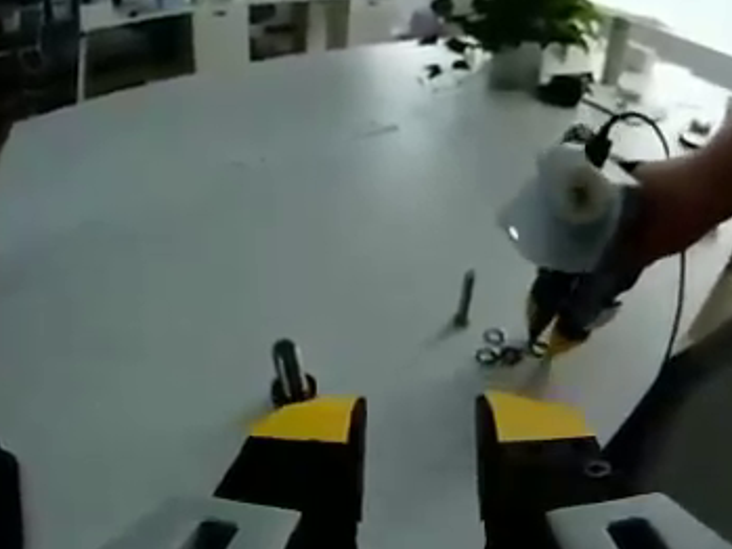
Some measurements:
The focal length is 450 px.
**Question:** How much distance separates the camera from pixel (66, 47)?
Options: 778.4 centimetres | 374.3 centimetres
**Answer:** 374.3 centimetres

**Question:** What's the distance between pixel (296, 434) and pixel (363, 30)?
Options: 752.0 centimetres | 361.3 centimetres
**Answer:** 361.3 centimetres

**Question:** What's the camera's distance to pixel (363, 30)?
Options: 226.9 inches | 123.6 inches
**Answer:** 123.6 inches

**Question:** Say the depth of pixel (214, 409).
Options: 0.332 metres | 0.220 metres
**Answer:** 0.332 metres

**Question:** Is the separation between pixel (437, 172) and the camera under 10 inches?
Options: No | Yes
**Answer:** No

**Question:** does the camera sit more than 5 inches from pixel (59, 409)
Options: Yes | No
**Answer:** Yes

